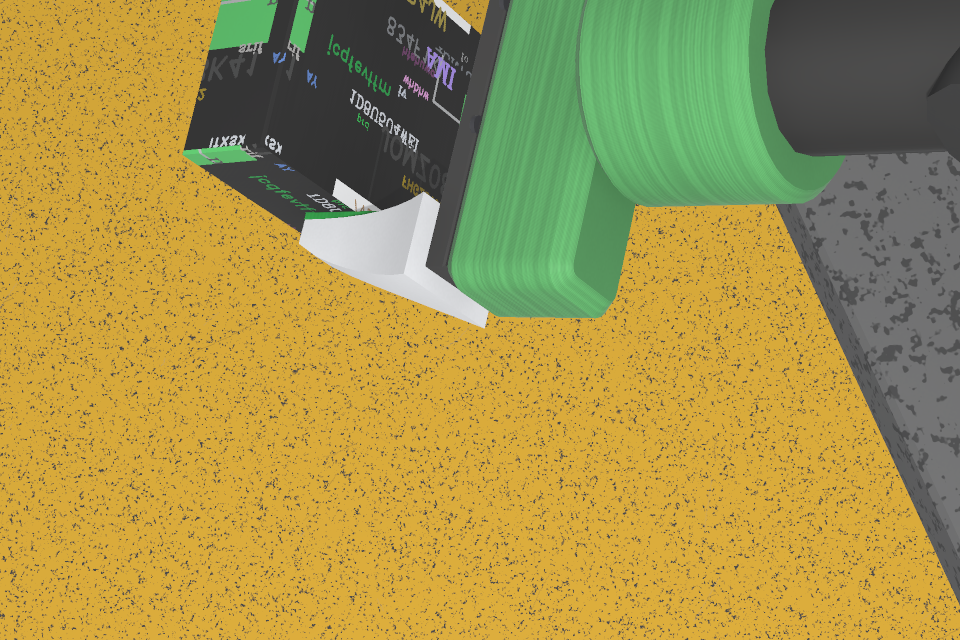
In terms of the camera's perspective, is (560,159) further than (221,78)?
No

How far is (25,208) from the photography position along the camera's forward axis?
134.3 cm

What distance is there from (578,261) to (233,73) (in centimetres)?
10.5

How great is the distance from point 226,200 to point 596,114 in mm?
896

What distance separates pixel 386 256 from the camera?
502 mm

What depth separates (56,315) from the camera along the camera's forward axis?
4.347 ft

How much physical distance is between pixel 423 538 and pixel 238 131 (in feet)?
2.638

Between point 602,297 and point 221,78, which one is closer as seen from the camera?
point 602,297

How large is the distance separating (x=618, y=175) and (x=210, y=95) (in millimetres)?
110

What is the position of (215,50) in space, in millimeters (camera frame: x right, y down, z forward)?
(-67, -68, 520)

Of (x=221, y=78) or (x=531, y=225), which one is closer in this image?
(x=531, y=225)

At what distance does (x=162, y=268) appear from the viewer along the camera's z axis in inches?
52.41

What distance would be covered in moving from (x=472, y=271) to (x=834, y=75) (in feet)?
0.319

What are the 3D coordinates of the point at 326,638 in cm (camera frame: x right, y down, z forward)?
(-9.6, 19.8, 127.2)

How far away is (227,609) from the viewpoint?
1.278 m

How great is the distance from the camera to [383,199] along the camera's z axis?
1.766 ft

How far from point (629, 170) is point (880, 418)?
19.2 cm

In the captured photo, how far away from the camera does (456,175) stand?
49.9 centimetres

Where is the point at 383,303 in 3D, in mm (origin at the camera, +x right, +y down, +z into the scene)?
(-62, -11, 1323)

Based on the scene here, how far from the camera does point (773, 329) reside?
1315 millimetres

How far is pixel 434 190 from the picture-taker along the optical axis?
55.8 cm
